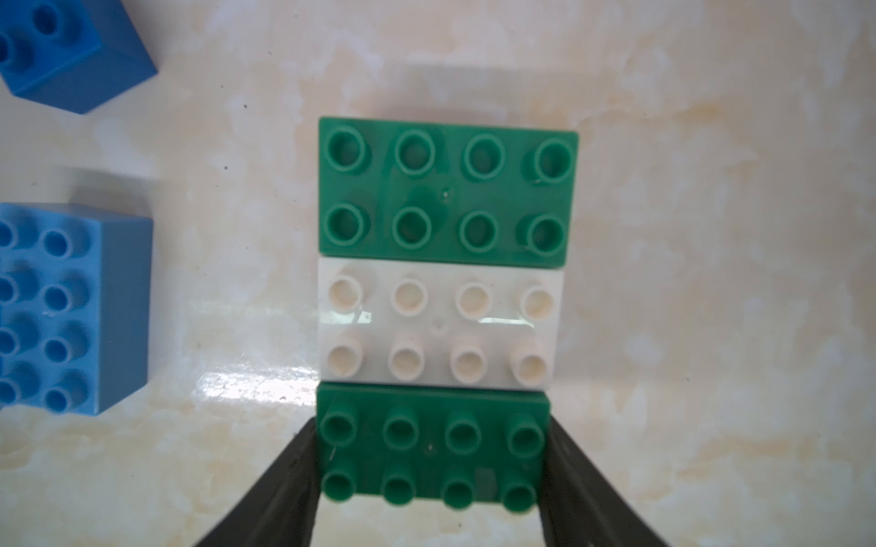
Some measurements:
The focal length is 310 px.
What's the depth to the white brick at (440, 322)? approx. 7.9 centimetres
Gripper needs to face the white brick at (440, 322). What's the shift across and up/down? 0.3 centimetres to the right, 4.0 centimetres up
